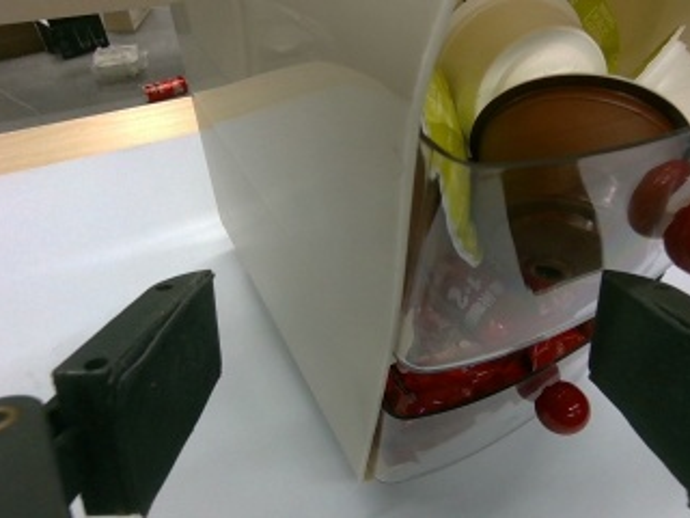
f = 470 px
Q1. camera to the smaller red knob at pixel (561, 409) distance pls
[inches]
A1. 5.8

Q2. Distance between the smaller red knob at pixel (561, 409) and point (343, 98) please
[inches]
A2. 4.9

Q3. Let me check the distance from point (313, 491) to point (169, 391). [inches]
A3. 5.1

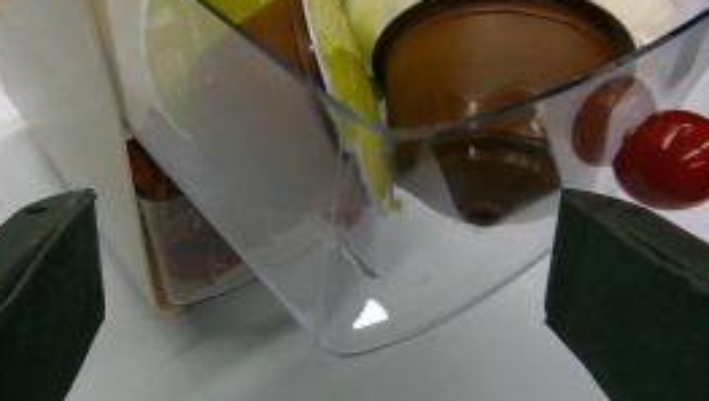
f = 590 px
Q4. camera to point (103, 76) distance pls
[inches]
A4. 5.0

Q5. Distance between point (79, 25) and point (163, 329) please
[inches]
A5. 5.3

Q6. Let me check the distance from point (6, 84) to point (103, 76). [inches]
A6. 6.5

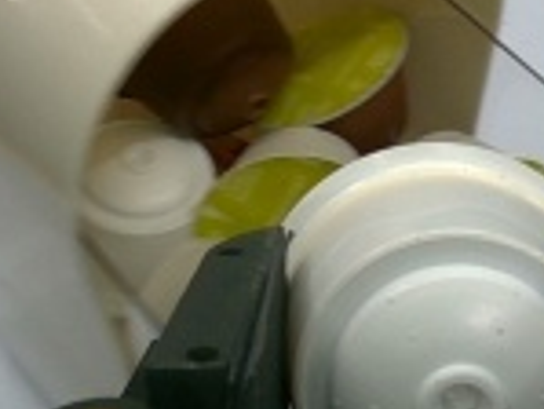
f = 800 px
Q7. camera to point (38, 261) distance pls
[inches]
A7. 7.6

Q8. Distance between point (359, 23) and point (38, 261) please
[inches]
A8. 4.3

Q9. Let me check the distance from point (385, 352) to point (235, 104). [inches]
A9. 5.1

